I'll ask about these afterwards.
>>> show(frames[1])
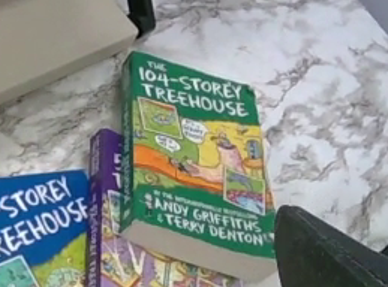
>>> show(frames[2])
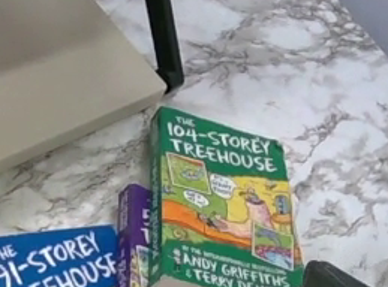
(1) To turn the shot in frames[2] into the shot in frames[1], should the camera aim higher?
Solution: no
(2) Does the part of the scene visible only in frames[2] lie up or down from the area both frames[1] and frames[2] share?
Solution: up
